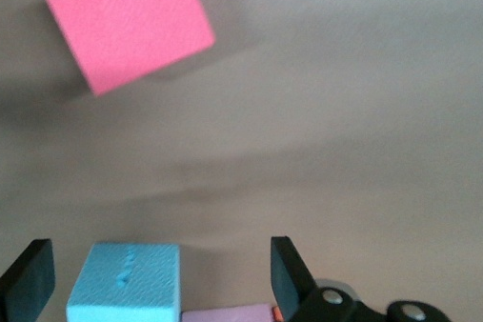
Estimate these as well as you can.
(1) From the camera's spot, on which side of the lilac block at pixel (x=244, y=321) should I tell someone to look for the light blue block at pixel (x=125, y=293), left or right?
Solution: left
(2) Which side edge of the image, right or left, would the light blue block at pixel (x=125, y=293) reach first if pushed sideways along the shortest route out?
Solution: left
